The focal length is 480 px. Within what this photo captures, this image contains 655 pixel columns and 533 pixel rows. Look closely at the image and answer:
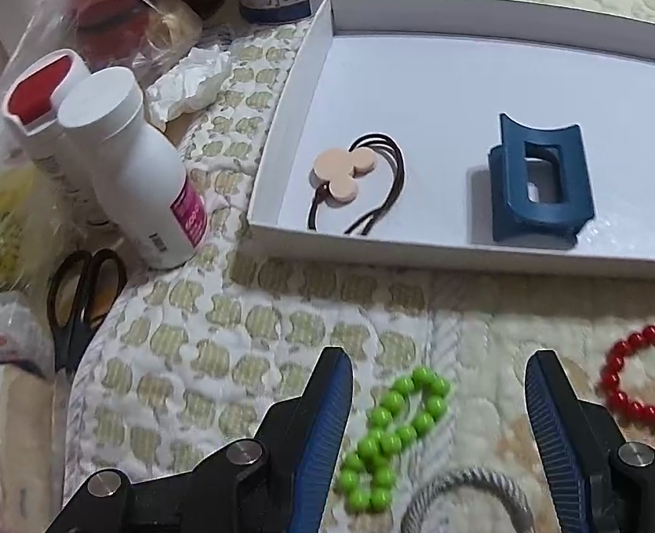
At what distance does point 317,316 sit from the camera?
0.239m

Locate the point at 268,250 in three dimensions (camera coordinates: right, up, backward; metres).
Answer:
(-0.031, 0.008, -0.251)

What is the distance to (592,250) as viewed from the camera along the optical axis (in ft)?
0.749

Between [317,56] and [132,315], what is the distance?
0.206m

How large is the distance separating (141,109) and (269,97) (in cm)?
13.8

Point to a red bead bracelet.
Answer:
(651, 376)

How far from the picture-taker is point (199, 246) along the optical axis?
26.4 cm

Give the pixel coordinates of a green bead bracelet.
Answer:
[396, 439]

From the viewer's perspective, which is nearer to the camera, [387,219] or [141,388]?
[141,388]

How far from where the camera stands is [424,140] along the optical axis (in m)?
0.279

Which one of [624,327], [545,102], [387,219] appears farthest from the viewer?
[545,102]

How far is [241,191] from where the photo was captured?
280 millimetres

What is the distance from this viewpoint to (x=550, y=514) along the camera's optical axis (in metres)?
0.176

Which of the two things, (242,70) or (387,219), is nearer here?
(387,219)

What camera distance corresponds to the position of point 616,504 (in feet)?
0.201

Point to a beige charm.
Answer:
[349, 180]

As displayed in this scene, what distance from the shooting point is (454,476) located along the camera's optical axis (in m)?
0.191

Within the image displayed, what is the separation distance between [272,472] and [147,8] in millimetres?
336

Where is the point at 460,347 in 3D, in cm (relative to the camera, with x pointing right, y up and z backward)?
(6.2, -3.9, -22.0)

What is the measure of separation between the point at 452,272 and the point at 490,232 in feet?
0.102
